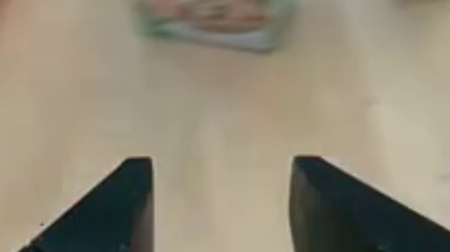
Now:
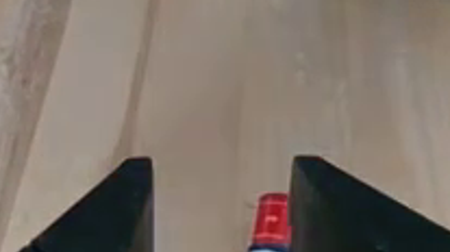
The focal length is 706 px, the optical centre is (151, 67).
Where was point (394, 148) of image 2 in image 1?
[205, 207]
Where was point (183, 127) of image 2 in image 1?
[9, 203]
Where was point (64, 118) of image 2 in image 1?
out of view
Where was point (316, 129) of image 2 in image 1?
hidden
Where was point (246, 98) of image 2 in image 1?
[70, 169]
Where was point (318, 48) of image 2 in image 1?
[139, 114]
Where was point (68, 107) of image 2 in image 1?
out of view
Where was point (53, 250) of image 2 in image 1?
on the gripper
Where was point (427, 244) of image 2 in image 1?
on the gripper
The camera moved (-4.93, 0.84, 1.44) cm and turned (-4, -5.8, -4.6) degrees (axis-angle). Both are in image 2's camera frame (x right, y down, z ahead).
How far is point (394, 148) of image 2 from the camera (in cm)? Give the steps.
Same point in image 1: (205, 207)
Lens distortion: small
Corrected for the turn = (205, 207) rotated by (4, 5.8, 4.6) degrees = (267, 165)
Parallax in x = 267 - 394 = -127 px
Pixels from centre = 267 - 151 = 116 px
Depth = (focal length × move right - pixels from centre × move ahead) / parallax = (706 × (-4.93) - 116 × 1.44) / (-127) = (-3480.58 - 167.04) / (-127) = -3647.62 / (-127) = 28.7 cm
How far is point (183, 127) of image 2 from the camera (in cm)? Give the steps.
Same point in image 1: (9, 203)
Lens distortion: small
Corrected for the turn = (9, 203) rotated by (4, 5.8, 4.6) degrees = (75, 142)
Parallax in x = 75 - 183 = -108 px
Pixels from centre = 75 - 151 = -76 px
Depth = (focal length × move right - pixels from centre × move ahead) / parallax = (706 × (-4.93) - (-76) × 1.44) / (-108) = (-3480.58 - (-109.44)) / (-108) = -3371.14 / (-108) = 31.2 cm
